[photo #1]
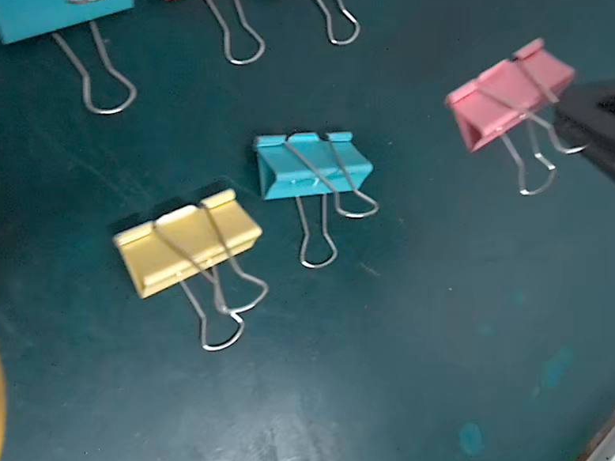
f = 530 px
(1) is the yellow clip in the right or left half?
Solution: Left
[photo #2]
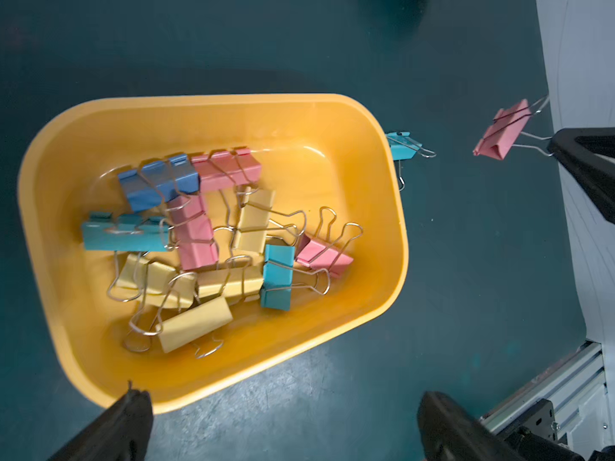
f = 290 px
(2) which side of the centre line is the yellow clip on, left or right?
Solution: Left
